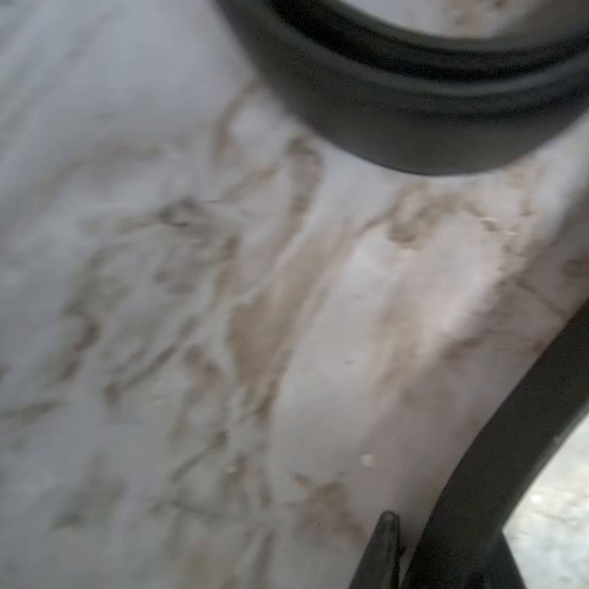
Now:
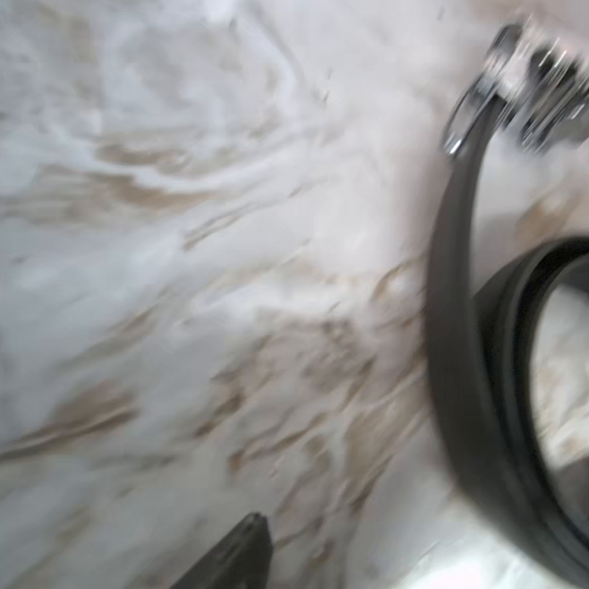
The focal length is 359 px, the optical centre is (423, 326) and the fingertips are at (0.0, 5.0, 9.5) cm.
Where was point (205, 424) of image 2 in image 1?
[70, 363]
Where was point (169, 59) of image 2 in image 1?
out of view
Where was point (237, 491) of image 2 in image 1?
[124, 423]
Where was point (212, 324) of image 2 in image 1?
[40, 255]
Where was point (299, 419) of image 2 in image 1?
[166, 332]
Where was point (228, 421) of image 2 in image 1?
[92, 353]
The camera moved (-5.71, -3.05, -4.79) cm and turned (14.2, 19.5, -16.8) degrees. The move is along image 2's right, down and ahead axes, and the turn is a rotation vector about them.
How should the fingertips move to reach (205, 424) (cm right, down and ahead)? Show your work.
Match in image 1: (70, 363)
Lens distortion: small
With the camera's turn undone = (70, 363) rotated by (-14.2, -19.5, 16.8) degrees = (-340, 307)
Disparity in x = -340 - 205 = -545 px
Pixels from centre = -340 - 423 = -763 px
Depth = (focal length · move right - pixels from centre · move ahead) / disparity = (359 · (-5.71) - (-763) · (-4.79)) / (-545) = (-2049.89 - 3654.77) / (-545) = -5704.66 / (-545) = 10.5 cm
Right of the camera ≈ -6.4 cm
Down from the camera ≈ 2.7 cm
Offset = (right, down, depth) - fingertips = (-6.4, 2.7, 10.5) - (0.0, 5.0, 9.5) = (-6.4, -2.3, 1.0) cm
Between the fingers? no
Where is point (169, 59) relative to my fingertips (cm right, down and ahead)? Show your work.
Match in image 1: out of view, so can't triangulate
Depth by eye ≈ 11.9 cm
Right of the camera ≈ -8.4 cm
Down from the camera ≈ -8.3 cm
Offset = (right, down, depth) - fingertips = (-8.4, -8.3, 11.9) - (0.0, 5.0, 9.5) = (-8.4, -13.3, 2.4) cm
Between the fingers? no
